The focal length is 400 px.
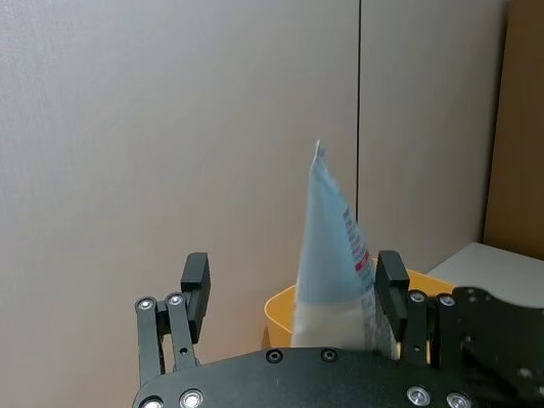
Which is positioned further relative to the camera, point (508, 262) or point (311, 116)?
point (508, 262)

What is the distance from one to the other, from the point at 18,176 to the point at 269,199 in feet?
0.81

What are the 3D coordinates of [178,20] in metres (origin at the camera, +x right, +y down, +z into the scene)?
(-0.081, -0.159, 0.344)

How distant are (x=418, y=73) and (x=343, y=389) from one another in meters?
0.59

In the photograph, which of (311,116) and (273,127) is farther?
(311,116)

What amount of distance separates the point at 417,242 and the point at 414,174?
0.448 ft

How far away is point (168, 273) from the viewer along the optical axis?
1.291 feet

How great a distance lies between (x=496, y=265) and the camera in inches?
31.40

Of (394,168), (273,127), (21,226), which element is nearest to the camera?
(21,226)

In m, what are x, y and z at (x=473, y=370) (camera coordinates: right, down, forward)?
(0.078, 0.064, 0.155)

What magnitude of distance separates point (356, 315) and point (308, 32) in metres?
0.37

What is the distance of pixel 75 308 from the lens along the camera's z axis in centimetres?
34.1

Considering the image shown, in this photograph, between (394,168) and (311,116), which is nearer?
(311,116)

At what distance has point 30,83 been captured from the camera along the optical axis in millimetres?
283

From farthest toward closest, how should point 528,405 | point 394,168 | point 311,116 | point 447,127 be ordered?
1. point 447,127
2. point 394,168
3. point 311,116
4. point 528,405

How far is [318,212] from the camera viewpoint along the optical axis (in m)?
0.15

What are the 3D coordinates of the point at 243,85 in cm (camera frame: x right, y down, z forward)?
(-2.8, -12.0, 40.3)

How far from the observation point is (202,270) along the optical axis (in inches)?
6.77

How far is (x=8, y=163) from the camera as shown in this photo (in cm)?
28.6

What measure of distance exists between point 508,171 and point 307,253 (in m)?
0.83

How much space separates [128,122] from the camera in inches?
13.19

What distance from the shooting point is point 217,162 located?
40.3 cm

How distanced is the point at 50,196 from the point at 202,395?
24.6 cm
